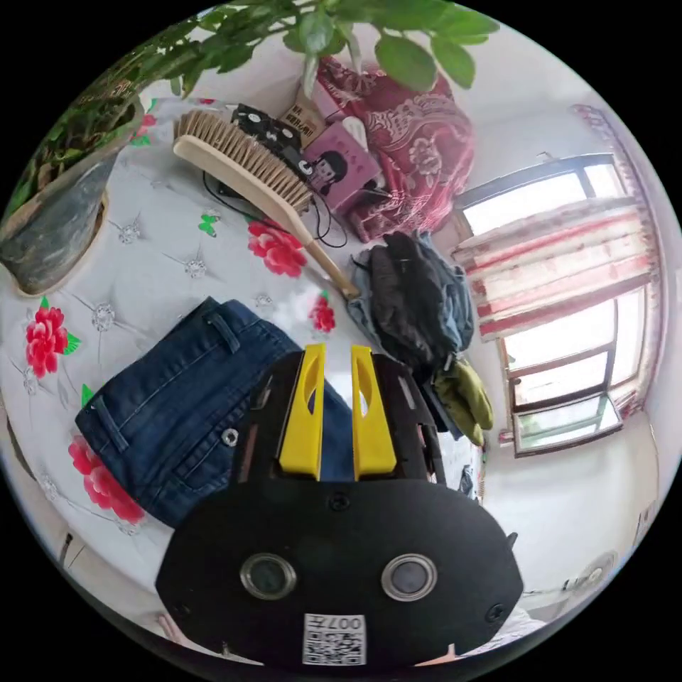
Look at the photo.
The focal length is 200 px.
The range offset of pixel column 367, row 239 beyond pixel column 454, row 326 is 13.3 centimetres.
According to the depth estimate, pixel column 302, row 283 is 38.9 centimetres from the camera.
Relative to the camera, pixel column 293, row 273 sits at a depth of 37.6 centimetres.
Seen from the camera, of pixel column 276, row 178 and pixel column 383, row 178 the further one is pixel column 383, row 178.
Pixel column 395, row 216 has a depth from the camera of 60.8 centimetres.
